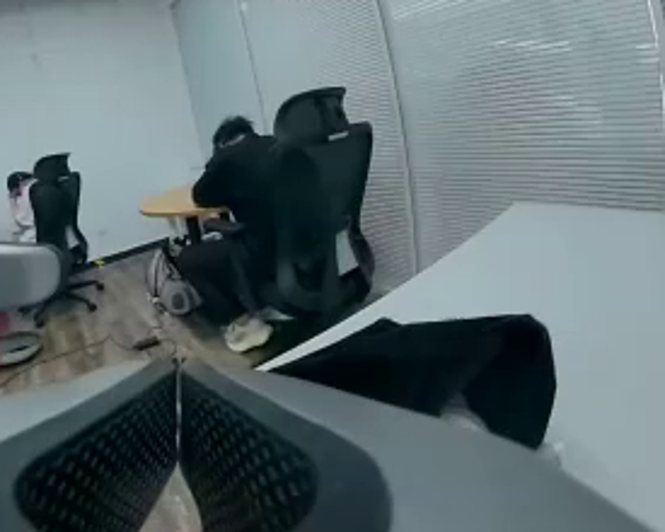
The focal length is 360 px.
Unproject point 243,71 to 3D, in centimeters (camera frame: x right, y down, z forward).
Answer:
(-57.6, -140.6, 238.0)

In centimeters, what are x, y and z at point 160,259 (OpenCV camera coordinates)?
(-105.4, -1.0, 214.4)

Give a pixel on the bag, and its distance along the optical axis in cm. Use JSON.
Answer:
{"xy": [472, 368], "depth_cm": 34.1}

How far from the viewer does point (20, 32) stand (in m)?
1.96

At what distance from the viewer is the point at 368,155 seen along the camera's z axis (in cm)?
142.5

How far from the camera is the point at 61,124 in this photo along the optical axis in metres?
2.43

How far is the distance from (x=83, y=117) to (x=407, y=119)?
8.986 feet

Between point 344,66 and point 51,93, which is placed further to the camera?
point 51,93

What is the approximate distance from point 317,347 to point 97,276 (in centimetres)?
293.7

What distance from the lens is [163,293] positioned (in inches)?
82.31

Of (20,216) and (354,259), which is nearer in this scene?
(354,259)

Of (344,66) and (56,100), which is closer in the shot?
(344,66)

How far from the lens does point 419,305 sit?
2.153ft

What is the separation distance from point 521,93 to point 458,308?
111.3 centimetres

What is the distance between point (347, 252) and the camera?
4.628ft

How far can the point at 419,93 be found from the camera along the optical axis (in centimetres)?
161.7

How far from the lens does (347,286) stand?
143.7cm

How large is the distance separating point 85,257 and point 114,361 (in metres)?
1.08
